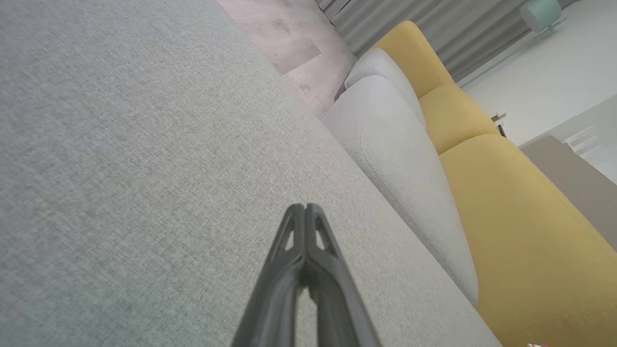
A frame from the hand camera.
Prompt: Need the camera-distance difference: the spot at 319,42 minus the spot at 243,89. I need it in millimeters.
Response: Approx. 2084 millimetres

Prompt: Tell me how much more distant the spot at 609,228 is than the spot at 116,188. I need it in millimeters.
Response: Approx. 885 millimetres

Prompt: Along the viewing direction, how far away is the spot at 402,285? I need it in millimeters.
Response: Approx. 289 millimetres

Prompt: How much more distant from the viewpoint is the spot at 425,45 than the spot at 89,264? I need it in millimeters.
Response: Approx. 2449 millimetres

Prompt: What's the distance between the spot at 116,188 and the spot at 89,264? I need it in millimeters.
Response: Approx. 37 millimetres

Prompt: How far off is the spot at 402,285 from the spot at 243,89? I need it in millimeters.
Response: Approx. 247 millimetres

Prompt: Estimate, in the real 3D scene, the distance from the spot at 319,42 to the spot at 425,45. I need it in millimeters.
Response: Approx. 947 millimetres

